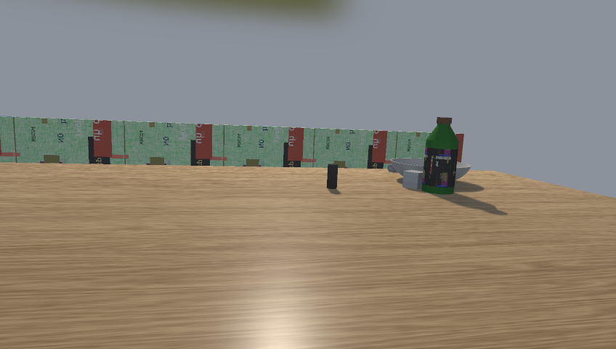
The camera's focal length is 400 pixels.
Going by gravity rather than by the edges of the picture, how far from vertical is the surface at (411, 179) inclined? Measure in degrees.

0 deg

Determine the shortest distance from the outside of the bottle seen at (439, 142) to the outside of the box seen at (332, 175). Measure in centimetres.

18.6cm

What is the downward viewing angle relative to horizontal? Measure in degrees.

9 deg

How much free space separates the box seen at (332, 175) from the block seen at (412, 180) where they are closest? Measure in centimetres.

16.1cm

